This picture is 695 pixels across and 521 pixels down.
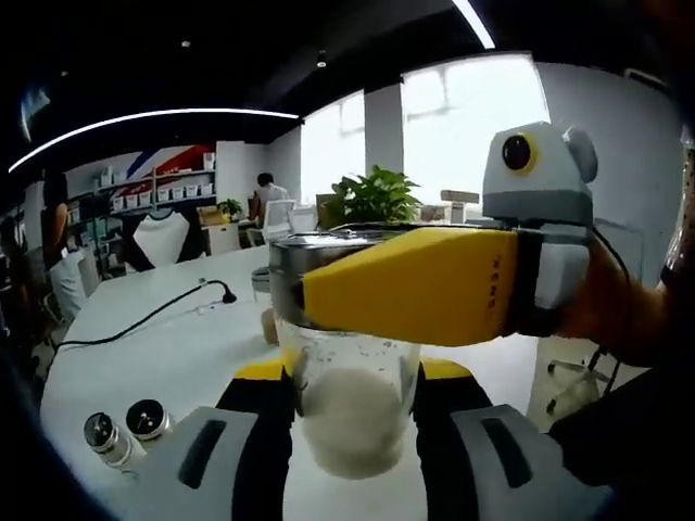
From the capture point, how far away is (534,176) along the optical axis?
0.298 feet

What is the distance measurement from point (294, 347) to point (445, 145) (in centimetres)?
265.4

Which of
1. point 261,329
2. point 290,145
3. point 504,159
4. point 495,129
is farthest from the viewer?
point 290,145

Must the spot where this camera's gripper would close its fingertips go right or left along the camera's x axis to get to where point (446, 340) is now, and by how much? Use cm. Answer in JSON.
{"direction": "right", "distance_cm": 2.3}

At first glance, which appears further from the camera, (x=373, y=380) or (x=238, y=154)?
(x=238, y=154)

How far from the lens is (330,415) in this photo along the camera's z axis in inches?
2.86

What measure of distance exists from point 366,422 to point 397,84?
3.224 meters

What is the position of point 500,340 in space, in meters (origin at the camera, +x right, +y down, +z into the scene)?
(0.252, 0.141, 0.320)

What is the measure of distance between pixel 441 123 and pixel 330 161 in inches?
77.23

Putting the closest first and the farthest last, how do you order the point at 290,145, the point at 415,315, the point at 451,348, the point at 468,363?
the point at 415,315, the point at 468,363, the point at 451,348, the point at 290,145

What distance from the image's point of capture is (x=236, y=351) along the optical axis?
311 millimetres

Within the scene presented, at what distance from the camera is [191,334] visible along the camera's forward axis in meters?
0.333

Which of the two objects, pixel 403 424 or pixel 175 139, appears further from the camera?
pixel 175 139

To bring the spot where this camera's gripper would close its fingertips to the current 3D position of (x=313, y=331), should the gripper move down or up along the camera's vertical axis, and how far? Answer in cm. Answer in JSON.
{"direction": "up", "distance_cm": 2.8}

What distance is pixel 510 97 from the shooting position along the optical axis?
4.785 feet

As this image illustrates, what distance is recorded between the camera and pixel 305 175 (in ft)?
13.273

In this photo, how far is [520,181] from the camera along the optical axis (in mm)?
101

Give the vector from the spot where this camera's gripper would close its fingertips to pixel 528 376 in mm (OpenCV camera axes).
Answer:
(249, 116, 98)

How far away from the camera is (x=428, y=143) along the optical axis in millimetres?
2301

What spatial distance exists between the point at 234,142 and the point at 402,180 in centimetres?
499.4

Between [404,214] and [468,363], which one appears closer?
[468,363]

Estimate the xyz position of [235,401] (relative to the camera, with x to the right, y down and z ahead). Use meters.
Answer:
(-0.045, 0.053, 0.065)

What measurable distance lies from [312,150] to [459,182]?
9.082 feet

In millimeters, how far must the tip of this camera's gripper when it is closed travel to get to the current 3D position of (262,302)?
432

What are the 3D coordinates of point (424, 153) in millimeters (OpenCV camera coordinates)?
(805, -1223, 2372)

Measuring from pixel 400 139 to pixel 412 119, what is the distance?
305mm

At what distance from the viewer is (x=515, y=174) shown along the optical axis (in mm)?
104
